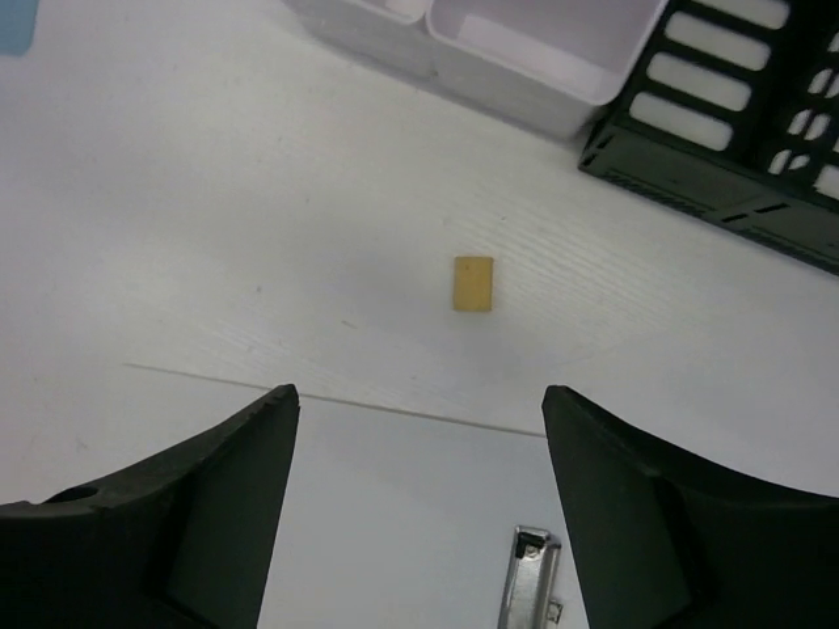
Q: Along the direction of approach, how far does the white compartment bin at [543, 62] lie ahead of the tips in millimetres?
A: 225 millimeters more.
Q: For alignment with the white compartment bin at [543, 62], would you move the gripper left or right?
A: My answer: right.
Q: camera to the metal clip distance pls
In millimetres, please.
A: I'd estimate 322 millimeters.
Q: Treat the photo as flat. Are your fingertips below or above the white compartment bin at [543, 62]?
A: In the photo, the fingertips are below the white compartment bin at [543, 62].
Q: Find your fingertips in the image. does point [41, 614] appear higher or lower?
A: In the image, point [41, 614] appears lower than the fingertips.
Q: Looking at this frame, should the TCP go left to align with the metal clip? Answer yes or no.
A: No.
